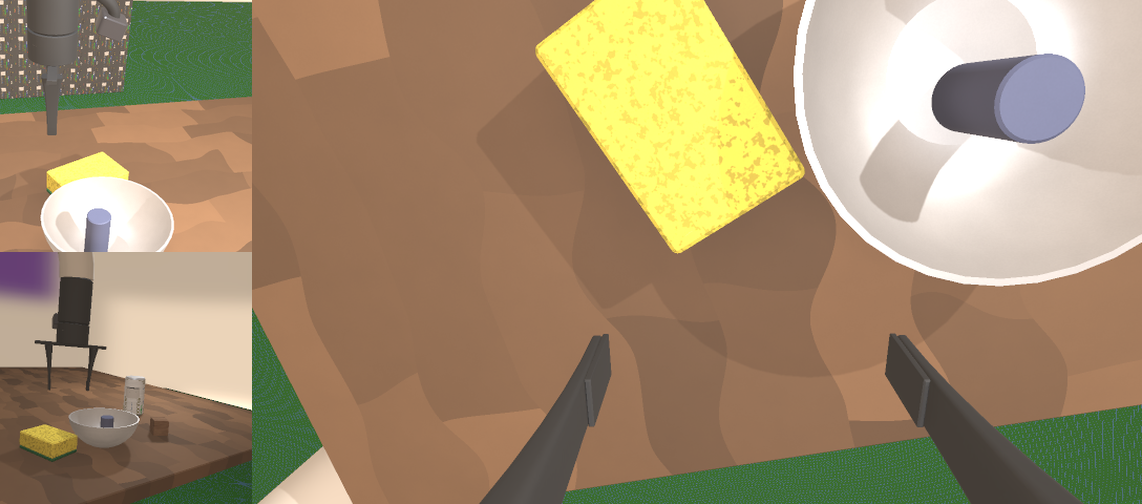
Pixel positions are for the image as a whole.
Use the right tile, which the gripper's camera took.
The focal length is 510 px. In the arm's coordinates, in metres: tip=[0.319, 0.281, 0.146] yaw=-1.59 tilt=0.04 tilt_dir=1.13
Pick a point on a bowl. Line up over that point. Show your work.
Bowl: pixel (961, 178)
Where the gripper would land: (737, 221)
Gap right in the image ~ 0.104 m
Gap up in the image ~ 0.023 m
Image right, in the arm's axes = (cos(yaw), sin(yaw)) = (cos(-1.59), sin(-1.59)) = (-0.019, -1.000)
Image up, in the arm's axes = (-sin(yaw), cos(yaw)) = (1.000, -0.019)
Move = gap right * image right + gap up * image up = 0.104 * (-0.019, -1.000) + 0.023 * (1.000, -0.019) = (0.021, -0.104) m
Target = tip + move = (0.319, 0.281) + (0.021, -0.104) = (0.340, 0.177) m
Distance to move = sqrt(0.021**2 + (-0.104)**2) = 0.106 m
Lined up to begin with (within 0.02 m)? 0.106 >= 0.02, so no
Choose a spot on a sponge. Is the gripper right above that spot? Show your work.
Sponge: pixel (670, 113)
Where the gripper would land: (737, 221)
Gap right in the image ~ -0.028 m
Gap up in the image ~ 0.054 m
Image right, in the arm's axes = (cos(yaw), sin(yaw)) = (cos(-1.59), sin(-1.59)) = (-0.019, -1.000)
Image up, in the arm's axes = (-sin(yaw), cos(yaw)) = (1.000, -0.019)
Move = gap right * image right + gap up * image up = -0.028 * (-0.019, -1.000) + 0.054 * (1.000, -0.019) = (0.055, 0.027) m
Target = tip + move = (0.319, 0.281) + (0.055, 0.027) = (0.374, 0.308) m
Distance to move = sqrt(0.055**2 + 0.027**2) = 0.061 m
Lined up (within 0.02 m)? 0.061 >= 0.02, so no
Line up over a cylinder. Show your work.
Cylinder: pixel (1011, 98)
Where the gripper would land: (737, 221)
Gap right in the image ~ 0.092 m
Gap up in the image ~ 0.059 m
Image right, in the arm's axes = (cos(yaw), sin(yaw)) = (cos(-1.59), sin(-1.59)) = (-0.019, -1.000)
Image up, in the arm's axes = (-sin(yaw), cos(yaw)) = (1.000, -0.019)
Move = gap right * image right + gap up * image up = 0.092 * (-0.019, -1.000) + 0.059 * (1.000, -0.019) = (0.057, -0.093) m
Target = tip + move = (0.319, 0.281) + (0.057, -0.093) = (0.376, 0.188) m
Distance to move = sqrt(0.057**2 + (-0.093)**2) = 0.109 m
Lined up to begin with (within 0.02 m)? 0.109 >= 0.02, so no
